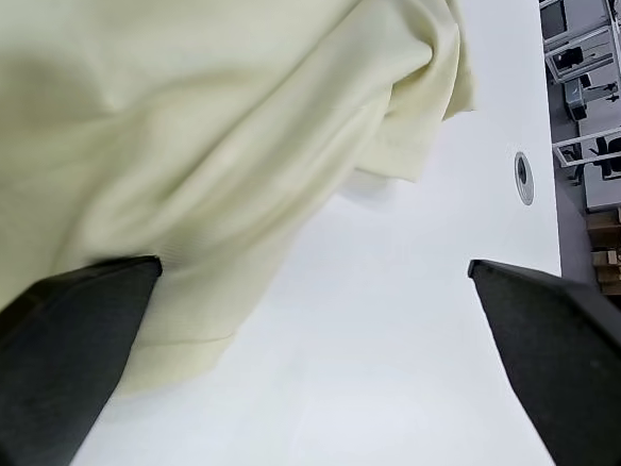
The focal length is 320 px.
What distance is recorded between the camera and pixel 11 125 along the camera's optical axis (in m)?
0.074

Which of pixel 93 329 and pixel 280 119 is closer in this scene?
pixel 93 329

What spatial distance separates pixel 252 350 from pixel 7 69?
102 mm

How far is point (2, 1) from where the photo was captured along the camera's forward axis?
0.074 m

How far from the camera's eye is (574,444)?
56 mm

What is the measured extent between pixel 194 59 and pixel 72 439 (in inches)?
3.94

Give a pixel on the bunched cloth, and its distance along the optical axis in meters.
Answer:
[189, 110], 0.099 meters

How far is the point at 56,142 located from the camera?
80mm

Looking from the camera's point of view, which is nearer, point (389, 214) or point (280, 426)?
point (280, 426)

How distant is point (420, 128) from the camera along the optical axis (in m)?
0.185

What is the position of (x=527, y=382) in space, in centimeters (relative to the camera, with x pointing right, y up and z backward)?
(5.0, -3.4, -7.2)

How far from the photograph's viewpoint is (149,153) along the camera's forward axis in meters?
0.091

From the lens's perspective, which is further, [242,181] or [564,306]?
[242,181]

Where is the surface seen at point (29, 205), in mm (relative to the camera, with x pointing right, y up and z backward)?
(-66, 6, -78)

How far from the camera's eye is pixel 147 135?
0.297 ft

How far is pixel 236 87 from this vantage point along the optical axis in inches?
4.36

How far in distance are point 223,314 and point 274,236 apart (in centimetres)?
3.1

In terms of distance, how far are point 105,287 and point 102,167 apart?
3.4 centimetres
